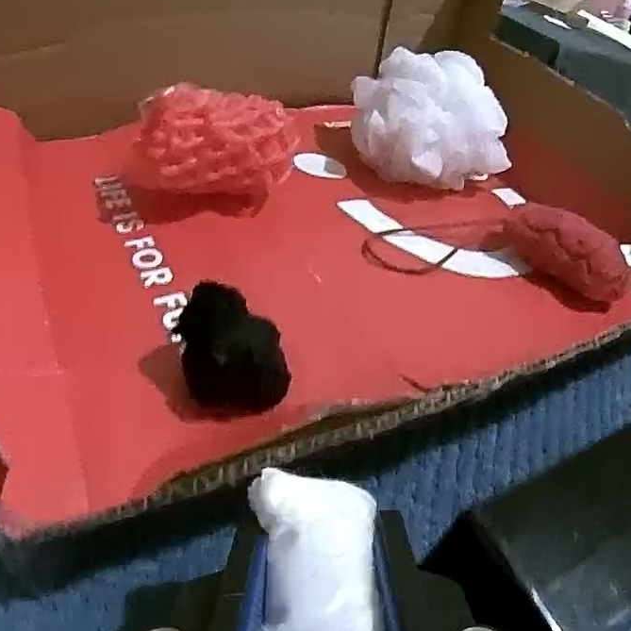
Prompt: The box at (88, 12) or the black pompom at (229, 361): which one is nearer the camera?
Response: The black pompom is nearer.

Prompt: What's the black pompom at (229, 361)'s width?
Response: It measures about 1.2 in.

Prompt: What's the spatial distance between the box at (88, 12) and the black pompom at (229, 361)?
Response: My estimate is 9.0 in.

